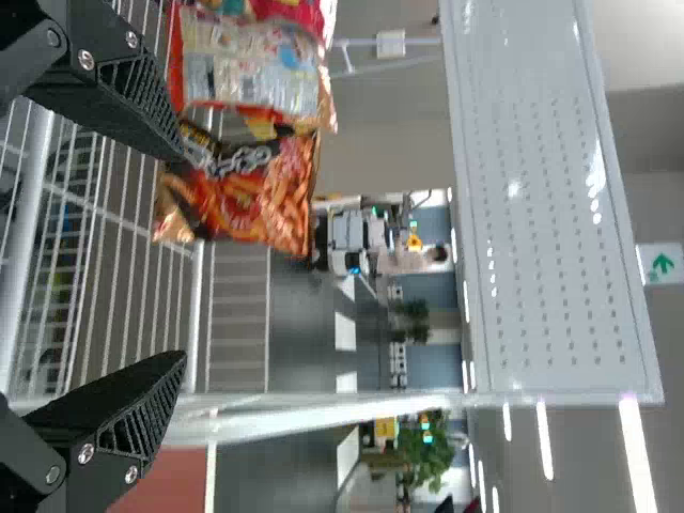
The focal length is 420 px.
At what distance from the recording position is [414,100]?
1.70 m

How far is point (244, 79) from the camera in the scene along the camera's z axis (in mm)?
531

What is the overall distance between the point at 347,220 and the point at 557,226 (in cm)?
412.6

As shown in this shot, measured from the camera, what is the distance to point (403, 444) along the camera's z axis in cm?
754.8

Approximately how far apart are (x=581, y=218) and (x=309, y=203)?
0.33 meters

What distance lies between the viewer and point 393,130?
1.78 m

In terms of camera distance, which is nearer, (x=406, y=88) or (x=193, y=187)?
(x=193, y=187)

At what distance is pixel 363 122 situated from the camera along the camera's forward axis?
5.655 feet

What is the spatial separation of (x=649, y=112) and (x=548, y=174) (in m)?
1.58

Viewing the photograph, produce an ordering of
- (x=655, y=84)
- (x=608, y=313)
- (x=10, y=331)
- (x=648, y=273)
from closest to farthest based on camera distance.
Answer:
1. (x=10, y=331)
2. (x=608, y=313)
3. (x=655, y=84)
4. (x=648, y=273)

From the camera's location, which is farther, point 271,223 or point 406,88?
point 406,88

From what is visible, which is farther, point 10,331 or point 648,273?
point 648,273

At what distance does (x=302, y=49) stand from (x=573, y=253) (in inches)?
17.45

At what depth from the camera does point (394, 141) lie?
186.4 centimetres

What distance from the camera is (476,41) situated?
0.58 metres

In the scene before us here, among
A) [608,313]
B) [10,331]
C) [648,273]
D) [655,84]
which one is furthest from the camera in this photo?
[648,273]

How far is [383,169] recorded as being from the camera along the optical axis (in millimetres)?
2134

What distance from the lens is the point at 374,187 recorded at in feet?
7.68

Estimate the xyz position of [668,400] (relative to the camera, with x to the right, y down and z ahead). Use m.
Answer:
(1.638, 0.748, 2.125)

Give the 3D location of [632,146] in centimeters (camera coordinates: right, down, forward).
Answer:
(132.3, -49.8, 193.4)

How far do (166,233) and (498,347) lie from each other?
395 millimetres

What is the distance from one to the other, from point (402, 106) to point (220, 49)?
1.28m

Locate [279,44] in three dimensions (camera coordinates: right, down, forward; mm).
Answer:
(-92, -286, 570)
